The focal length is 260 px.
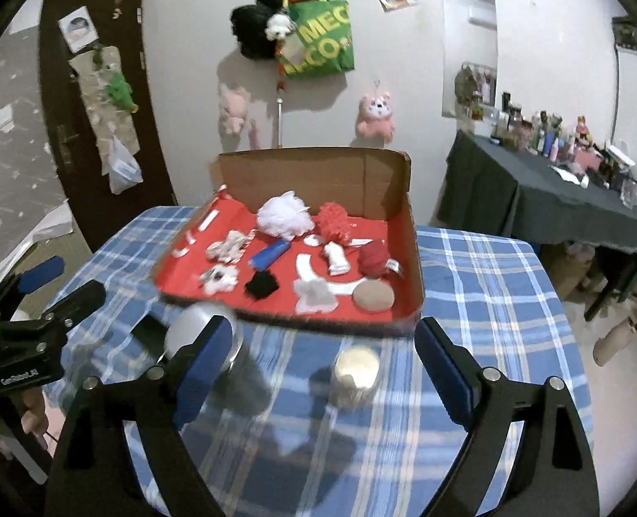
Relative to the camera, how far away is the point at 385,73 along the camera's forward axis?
0.971 meters

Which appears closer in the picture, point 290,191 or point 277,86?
point 290,191

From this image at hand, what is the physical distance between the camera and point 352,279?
36.7 cm

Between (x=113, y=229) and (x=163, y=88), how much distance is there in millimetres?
936

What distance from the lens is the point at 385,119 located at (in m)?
1.056

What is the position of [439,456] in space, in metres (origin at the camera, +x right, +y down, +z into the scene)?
(0.114, 0.191, 0.172)

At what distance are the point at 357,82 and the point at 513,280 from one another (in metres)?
1.139

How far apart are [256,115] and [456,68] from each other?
3.553 feet

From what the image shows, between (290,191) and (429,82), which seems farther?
(429,82)

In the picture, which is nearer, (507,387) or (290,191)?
(507,387)

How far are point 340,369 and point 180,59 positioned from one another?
68.19 inches

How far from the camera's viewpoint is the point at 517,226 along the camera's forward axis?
62.3 centimetres

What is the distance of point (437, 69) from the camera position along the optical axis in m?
0.889

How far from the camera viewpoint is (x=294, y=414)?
8.96 inches

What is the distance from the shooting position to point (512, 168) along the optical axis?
0.643 metres

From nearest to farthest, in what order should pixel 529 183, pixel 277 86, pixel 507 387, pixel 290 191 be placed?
pixel 507 387
pixel 290 191
pixel 529 183
pixel 277 86

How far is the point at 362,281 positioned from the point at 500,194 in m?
0.649

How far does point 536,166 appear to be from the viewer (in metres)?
0.689

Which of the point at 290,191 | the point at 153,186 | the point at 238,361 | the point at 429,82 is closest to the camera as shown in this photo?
the point at 238,361

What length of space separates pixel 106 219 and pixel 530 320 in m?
1.735

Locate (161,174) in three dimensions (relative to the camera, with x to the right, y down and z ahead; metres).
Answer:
(-1.107, -0.582, 1.512)

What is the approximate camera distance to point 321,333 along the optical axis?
0.295 m

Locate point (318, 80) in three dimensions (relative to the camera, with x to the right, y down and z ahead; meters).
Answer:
(-0.002, -0.875, 1.058)
